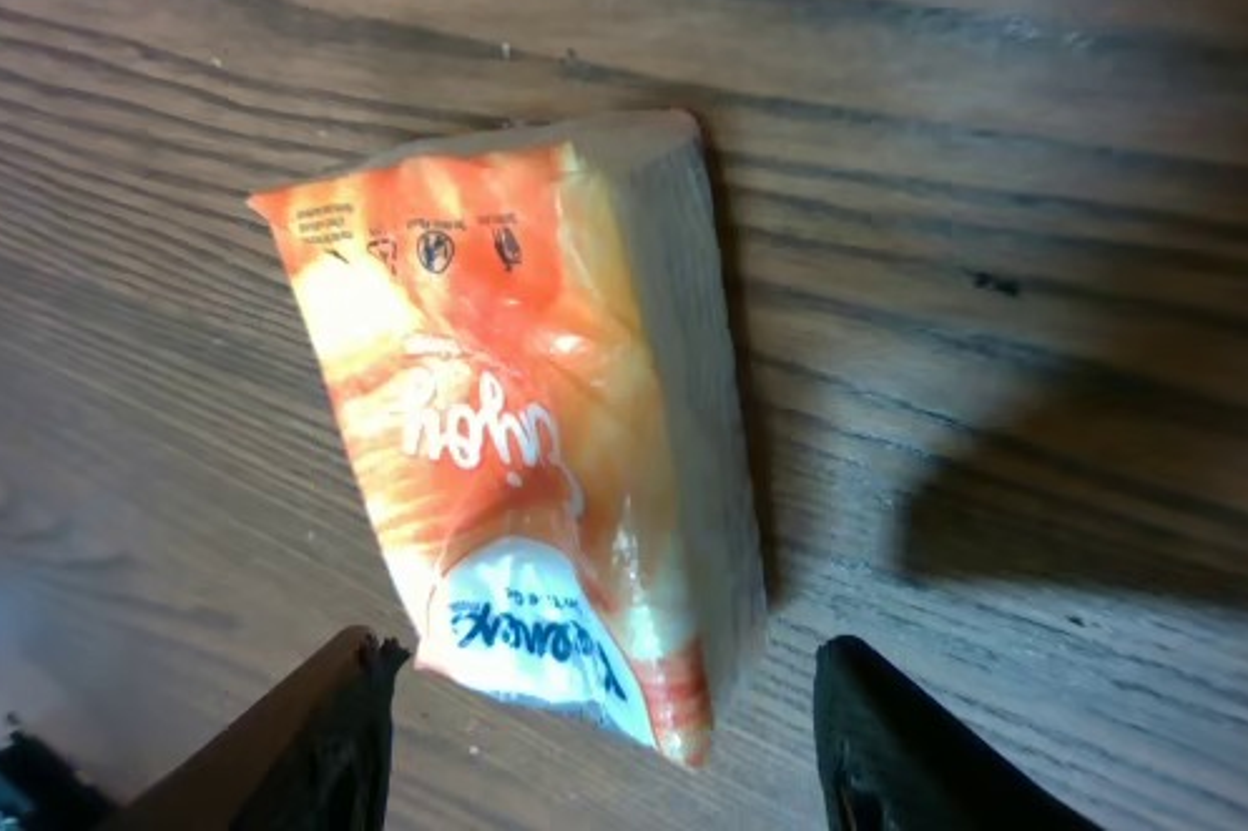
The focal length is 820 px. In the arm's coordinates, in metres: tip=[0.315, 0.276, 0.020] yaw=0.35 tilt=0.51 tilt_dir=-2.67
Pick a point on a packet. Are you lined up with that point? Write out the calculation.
Packet: pixel (505, 257)
Spot straight below the gripper: (626, 667)
Offset right in the image ≈ -0.014 m
Offset up in the image ≈ 0.048 m
Image right, in the arm's axes = (cos(yaw), sin(yaw)) = (cos(0.35), sin(0.35)) = (0.939, 0.343)
Image up, in the arm's axes = (-sin(yaw), cos(yaw)) = (-0.343, 0.939)
Move = offset right × image right + offset up × image up = -0.014 × (0.939, 0.343) + 0.048 × (-0.343, 0.939) = (-0.030, 0.040) m
Goal = tip + move = (0.315, 0.276) + (-0.030, 0.040) = (0.285, 0.316) m
Length of the move = √((-0.030)² + 0.040²) = 0.050 m
Lined up (within 0.02 m)? 0.050 ≥ 0.02, so no
